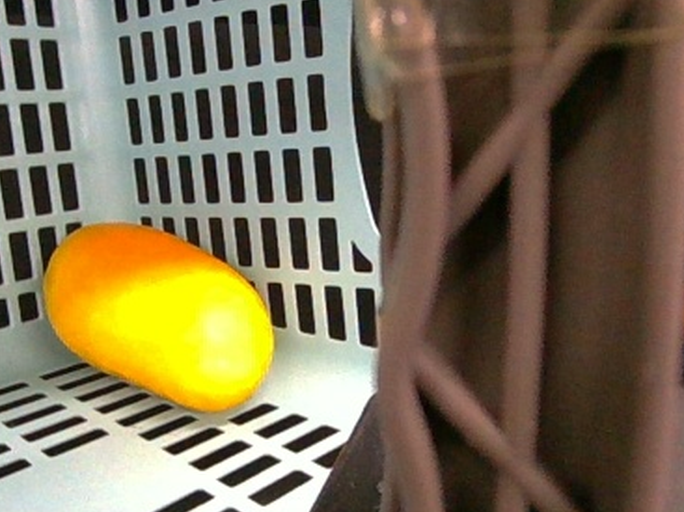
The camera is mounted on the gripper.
Distance from the mango at 157,315 to the spot at 120,159 (centimetres)?
9.4 centimeters
Distance from the spot at 127,367 to the spot at 308,417 (centimetres)?
7.4 centimeters
Distance from the spot at 163,192 to the spot at 353,149 (centimetres)?
10.6 centimeters
Distance from the spot at 118,84 to the spot at 107,280 (centimetres)?
9.9 centimeters
